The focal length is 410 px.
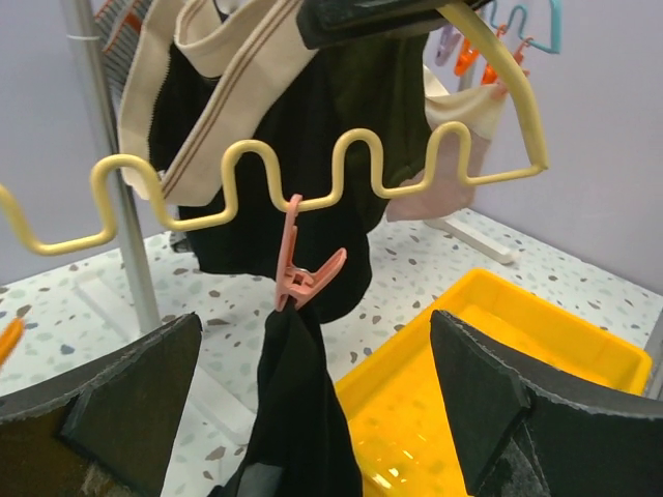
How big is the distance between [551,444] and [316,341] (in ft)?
0.549

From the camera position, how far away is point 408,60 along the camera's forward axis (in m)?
0.268

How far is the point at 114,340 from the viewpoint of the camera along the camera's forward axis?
52.1cm

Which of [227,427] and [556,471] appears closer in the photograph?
[556,471]

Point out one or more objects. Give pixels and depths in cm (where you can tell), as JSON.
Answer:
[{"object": "black underwear", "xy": [299, 414]}, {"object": "pink clip", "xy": [294, 287], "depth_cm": 19.9}]

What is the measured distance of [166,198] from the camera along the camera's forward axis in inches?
10.80

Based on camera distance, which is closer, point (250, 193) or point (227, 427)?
point (250, 193)

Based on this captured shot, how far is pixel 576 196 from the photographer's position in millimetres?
760

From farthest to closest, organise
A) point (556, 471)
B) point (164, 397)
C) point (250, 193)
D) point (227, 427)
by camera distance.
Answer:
point (227, 427)
point (250, 193)
point (164, 397)
point (556, 471)

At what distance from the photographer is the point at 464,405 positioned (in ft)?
0.362

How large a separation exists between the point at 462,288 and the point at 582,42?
18.50 inches

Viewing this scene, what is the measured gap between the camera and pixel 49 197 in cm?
57.5

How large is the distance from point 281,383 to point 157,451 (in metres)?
0.109

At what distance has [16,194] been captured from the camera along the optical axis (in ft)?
1.789

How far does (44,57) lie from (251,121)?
43.0 cm

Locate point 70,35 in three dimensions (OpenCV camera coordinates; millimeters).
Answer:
(-201, -163, 301)

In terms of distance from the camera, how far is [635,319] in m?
0.653

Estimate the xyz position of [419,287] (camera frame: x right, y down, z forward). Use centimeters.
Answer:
(13.5, 5.9, 67.2)
